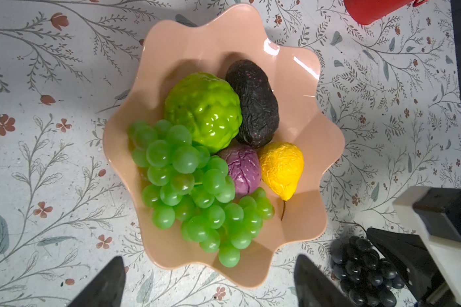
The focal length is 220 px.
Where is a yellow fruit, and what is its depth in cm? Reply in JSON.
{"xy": [282, 166], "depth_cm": 23.2}
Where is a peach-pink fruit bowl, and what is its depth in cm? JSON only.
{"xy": [200, 47], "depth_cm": 22.8}
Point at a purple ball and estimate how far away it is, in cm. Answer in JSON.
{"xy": [241, 170], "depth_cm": 21.6}
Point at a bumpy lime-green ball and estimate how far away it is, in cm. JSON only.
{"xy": [203, 108], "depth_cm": 18.6}
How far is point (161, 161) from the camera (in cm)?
15.2
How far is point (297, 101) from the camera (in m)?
0.274
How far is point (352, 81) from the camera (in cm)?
37.2
